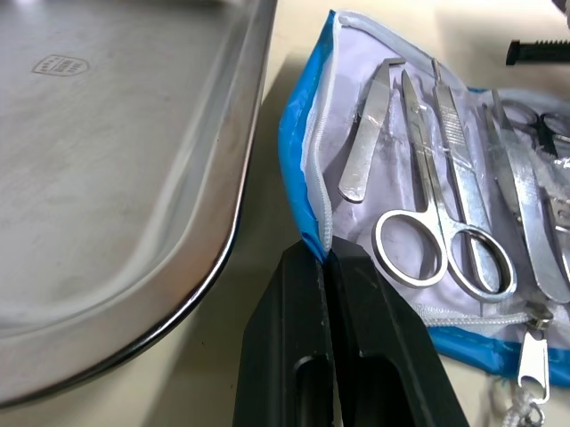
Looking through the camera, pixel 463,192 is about 12.5 centimetres away.
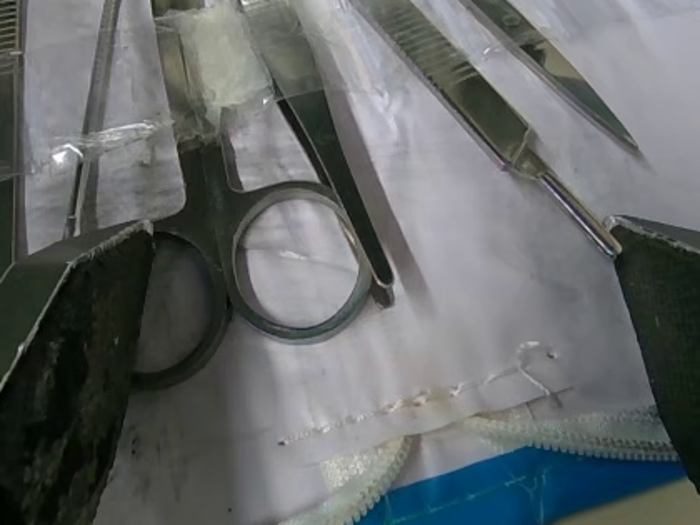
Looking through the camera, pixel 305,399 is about 8.7 centimetres away.
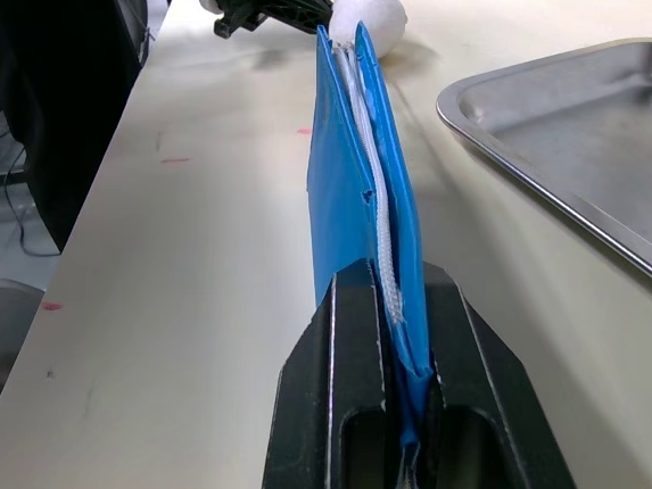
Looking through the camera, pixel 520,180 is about 20.7 centimetres away.
